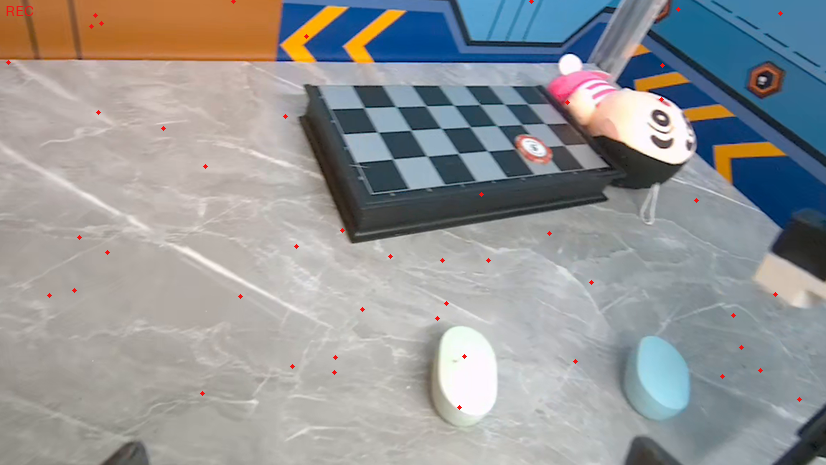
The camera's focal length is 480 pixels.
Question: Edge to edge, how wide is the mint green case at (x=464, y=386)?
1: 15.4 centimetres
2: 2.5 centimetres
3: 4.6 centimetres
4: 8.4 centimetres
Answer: 3: 4.6 centimetres

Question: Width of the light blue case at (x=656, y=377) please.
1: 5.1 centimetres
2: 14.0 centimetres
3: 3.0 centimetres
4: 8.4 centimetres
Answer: 1: 5.1 centimetres

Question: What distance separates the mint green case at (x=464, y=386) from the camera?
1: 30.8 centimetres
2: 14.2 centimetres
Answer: 1: 30.8 centimetres

